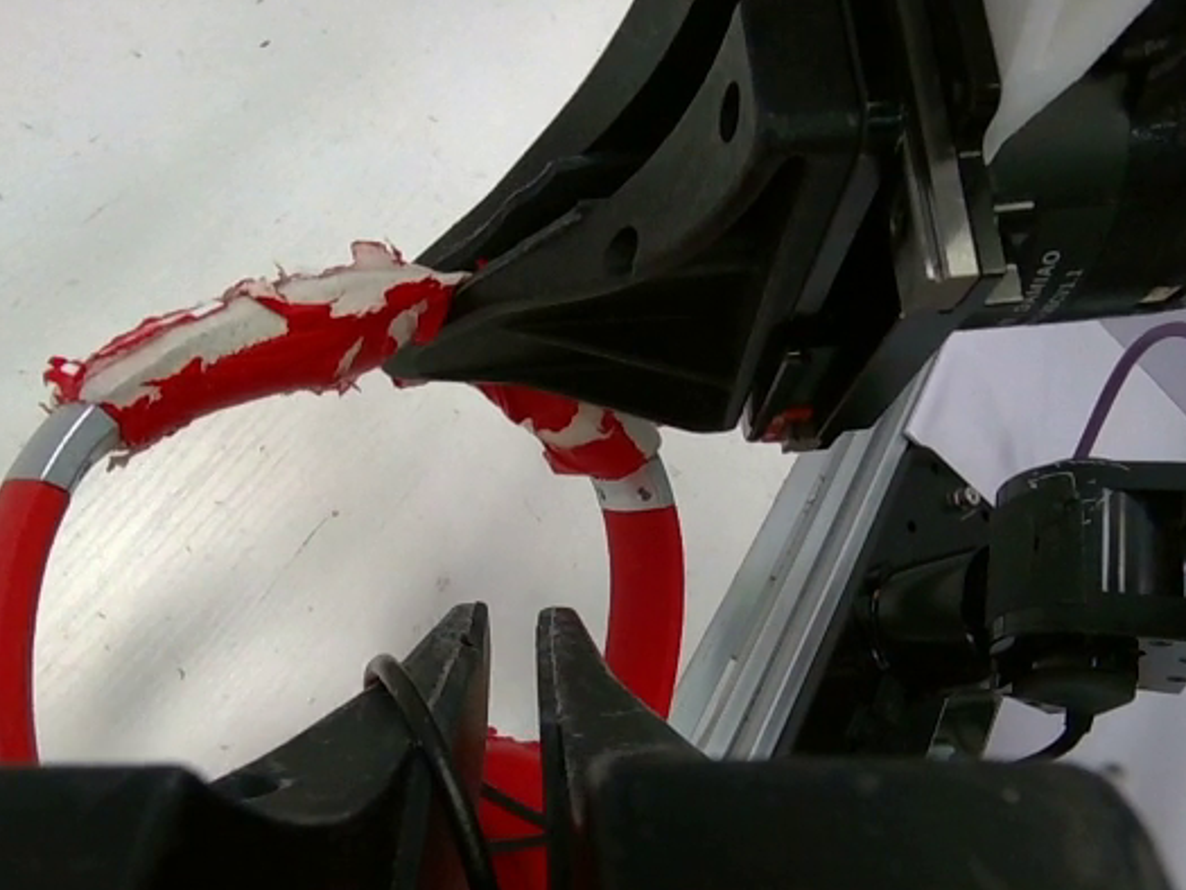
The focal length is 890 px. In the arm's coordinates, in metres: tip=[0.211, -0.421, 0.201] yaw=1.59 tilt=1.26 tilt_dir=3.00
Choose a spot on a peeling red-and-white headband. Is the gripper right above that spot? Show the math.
Peeling red-and-white headband: pixel (297, 330)
Where the gripper would land: (296, 733)
Error right in the picture ≈ -0.039 m
Error up in the picture ≈ 0.050 m
Picture right, in the arm's axes = (cos(yaw), sin(yaw)) = (cos(1.59), sin(1.59)) = (-0.019, 1.000)
Picture up, in the arm's axes = (-sin(yaw), cos(yaw)) = (-1.000, -0.019)
Move = error right × picture right + error up × picture up = -0.039 × (-0.019, 1.000) + 0.050 × (-1.000, -0.019) = (-0.049, -0.040) m
New position = tip + move = (0.211, -0.421) + (-0.049, -0.040) = (0.162, -0.461) m
Distance to move = √((-0.049)² + (-0.040)²) = 0.063 m
Lined up (within 0.02 m)? 0.063 ≥ 0.02, so no
